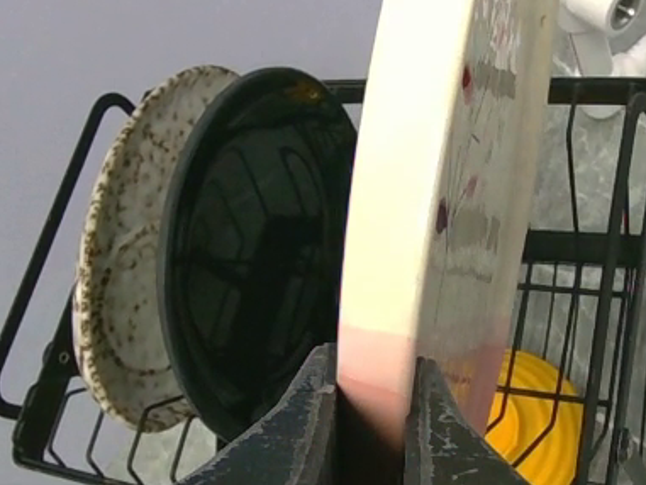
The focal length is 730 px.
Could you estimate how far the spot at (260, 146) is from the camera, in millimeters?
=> 302 mm
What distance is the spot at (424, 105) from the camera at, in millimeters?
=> 102 mm
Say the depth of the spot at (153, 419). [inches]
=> 12.7 in
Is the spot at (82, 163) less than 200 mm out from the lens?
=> No
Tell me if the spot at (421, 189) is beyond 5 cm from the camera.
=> Yes
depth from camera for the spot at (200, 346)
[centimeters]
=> 27.1 cm
